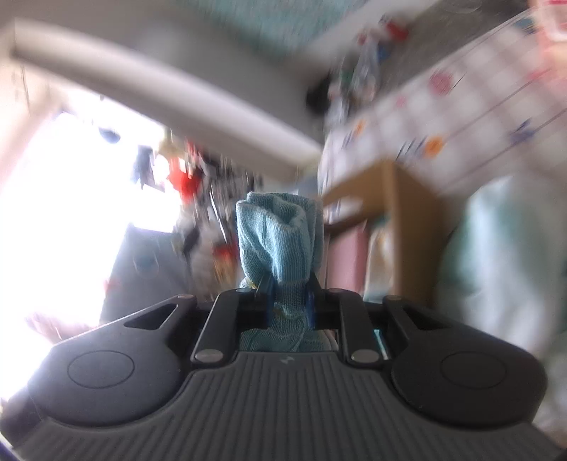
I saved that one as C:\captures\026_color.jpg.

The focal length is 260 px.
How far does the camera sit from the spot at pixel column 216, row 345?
Looks like 6.0 cm.
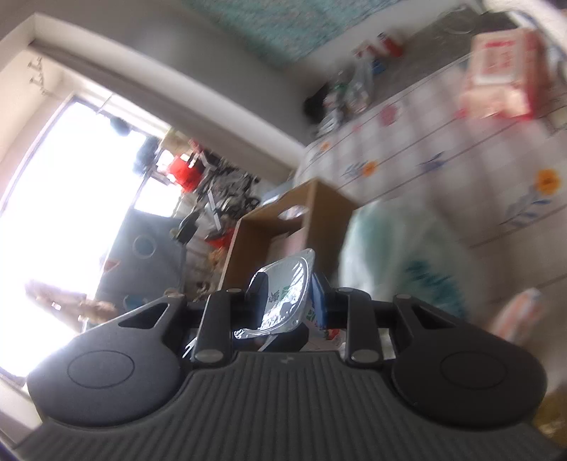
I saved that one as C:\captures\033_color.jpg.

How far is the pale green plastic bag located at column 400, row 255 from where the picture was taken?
26.3 cm.
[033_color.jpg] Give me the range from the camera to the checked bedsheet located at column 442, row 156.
Around 36.5 cm.
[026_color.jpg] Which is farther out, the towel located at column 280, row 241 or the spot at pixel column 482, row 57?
Looks like the spot at pixel column 482, row 57.
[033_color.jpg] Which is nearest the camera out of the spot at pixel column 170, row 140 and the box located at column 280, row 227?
The box located at column 280, row 227 is nearer the lens.
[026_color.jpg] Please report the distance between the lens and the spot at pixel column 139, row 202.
Estimated at 262.1 cm.
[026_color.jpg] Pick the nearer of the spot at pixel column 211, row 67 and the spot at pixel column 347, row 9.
Closer: the spot at pixel column 347, row 9
